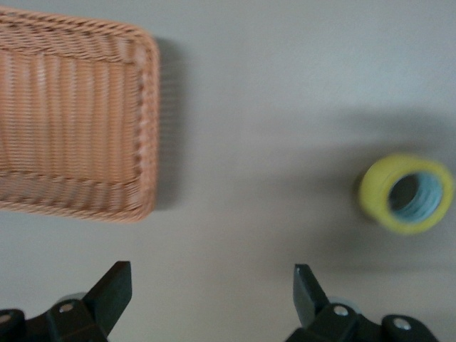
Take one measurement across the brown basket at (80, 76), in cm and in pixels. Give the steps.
Physical size ≈ 24.6 cm
Opposite edges: (79, 18), (79, 217)
Apparent size = 217 − 18 = 199 px
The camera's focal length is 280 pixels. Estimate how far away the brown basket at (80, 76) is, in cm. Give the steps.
Distance from the camera = focal length × physical size ÷ apparent size = 280 × 24.6 ÷ 199 = 34.6 cm
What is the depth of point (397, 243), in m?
0.461
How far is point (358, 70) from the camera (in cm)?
39.1
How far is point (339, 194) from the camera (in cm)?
43.7
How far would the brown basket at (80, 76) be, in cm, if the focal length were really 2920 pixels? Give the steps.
Distance from the camera = focal length × physical size ÷ apparent size = 2920 × 24.6 ÷ 199 = 361.0 cm
